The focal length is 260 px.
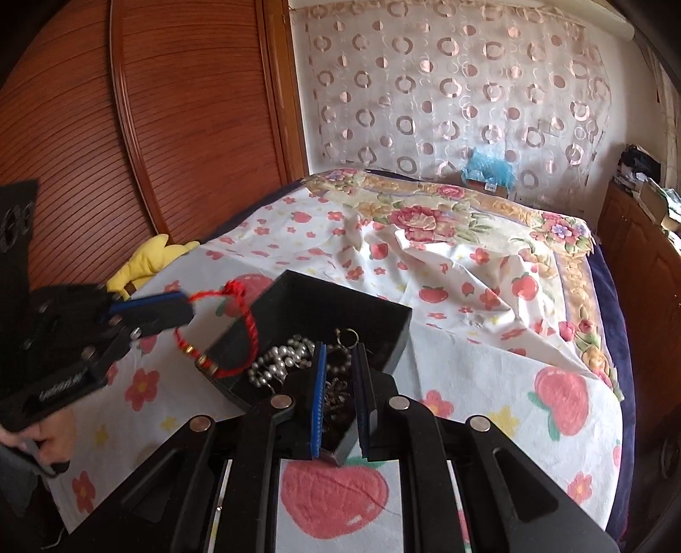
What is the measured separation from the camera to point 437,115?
1.450 meters

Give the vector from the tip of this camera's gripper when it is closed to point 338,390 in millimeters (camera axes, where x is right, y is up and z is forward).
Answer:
(-2, -43, 62)

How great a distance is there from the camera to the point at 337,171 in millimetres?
1333

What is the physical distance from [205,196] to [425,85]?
5.183ft

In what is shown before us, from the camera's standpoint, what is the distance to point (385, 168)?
1.913 m

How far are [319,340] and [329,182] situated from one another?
1.104 metres

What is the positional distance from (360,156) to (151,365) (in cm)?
209.0

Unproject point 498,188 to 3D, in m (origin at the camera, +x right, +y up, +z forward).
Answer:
(1.043, 0.645, 1.401)

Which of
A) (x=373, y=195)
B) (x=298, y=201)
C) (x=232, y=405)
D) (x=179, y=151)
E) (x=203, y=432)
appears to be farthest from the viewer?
(x=373, y=195)

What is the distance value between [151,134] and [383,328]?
3.014ft

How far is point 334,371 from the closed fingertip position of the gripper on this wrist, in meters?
0.096

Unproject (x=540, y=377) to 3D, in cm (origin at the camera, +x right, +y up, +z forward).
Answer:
(19.8, -8.9, 18.9)

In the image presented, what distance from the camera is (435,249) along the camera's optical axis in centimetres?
76.7

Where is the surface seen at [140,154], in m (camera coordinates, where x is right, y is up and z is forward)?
(-0.634, 0.424, 0.575)

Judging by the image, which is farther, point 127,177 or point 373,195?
point 373,195

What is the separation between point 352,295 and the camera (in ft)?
0.728

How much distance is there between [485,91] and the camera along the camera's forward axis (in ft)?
3.805

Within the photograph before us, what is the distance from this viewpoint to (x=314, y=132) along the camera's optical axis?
1962mm

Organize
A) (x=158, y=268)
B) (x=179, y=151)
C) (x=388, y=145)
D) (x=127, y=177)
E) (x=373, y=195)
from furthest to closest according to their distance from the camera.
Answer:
(x=388, y=145) > (x=373, y=195) > (x=179, y=151) > (x=127, y=177) > (x=158, y=268)

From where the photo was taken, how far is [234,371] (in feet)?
0.712

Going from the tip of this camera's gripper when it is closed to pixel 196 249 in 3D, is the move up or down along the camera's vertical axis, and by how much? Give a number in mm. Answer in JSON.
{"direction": "up", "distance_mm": 106}

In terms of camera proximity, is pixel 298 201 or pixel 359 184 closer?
pixel 298 201

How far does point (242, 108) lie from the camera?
87.1 centimetres

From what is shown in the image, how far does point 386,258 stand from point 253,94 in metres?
0.931

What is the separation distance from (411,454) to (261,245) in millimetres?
774

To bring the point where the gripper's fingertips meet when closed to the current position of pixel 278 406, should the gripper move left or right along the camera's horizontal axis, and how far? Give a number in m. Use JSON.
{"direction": "left", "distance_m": 0.020}

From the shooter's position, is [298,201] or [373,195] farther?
[373,195]
